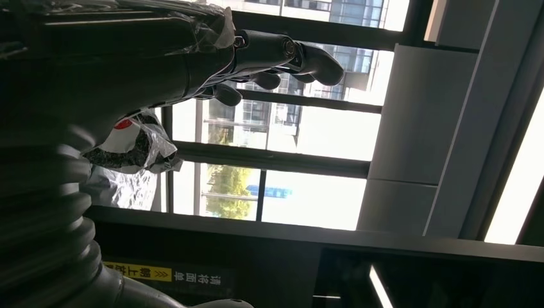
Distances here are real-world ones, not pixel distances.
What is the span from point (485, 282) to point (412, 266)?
8.8 centimetres

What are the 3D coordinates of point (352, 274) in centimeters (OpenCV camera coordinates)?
(9.3, 14.5, 32.4)

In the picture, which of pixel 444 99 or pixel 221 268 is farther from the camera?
pixel 444 99

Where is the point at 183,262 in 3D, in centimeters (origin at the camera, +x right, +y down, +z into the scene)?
(-10.7, 13.2, 32.6)

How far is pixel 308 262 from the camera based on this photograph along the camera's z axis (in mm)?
321

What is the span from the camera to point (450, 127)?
2014 millimetres

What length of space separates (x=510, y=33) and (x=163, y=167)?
2324mm

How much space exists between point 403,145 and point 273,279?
202.4 cm

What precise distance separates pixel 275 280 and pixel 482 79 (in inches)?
84.86

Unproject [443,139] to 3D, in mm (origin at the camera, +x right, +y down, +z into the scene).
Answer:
(1269, -89, 2041)

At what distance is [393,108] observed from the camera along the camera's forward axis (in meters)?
2.015

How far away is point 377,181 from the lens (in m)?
2.180

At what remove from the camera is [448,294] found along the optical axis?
325 mm

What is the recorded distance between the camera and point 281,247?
0.317 meters

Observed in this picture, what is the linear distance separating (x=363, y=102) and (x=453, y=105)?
622mm

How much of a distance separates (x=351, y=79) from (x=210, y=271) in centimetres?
204.0

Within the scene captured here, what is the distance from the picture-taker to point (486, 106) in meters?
1.883

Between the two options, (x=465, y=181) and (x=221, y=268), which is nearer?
(x=221, y=268)

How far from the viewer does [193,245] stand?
31.9cm

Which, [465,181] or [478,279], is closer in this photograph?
[478,279]

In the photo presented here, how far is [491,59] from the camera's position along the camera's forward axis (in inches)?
70.62
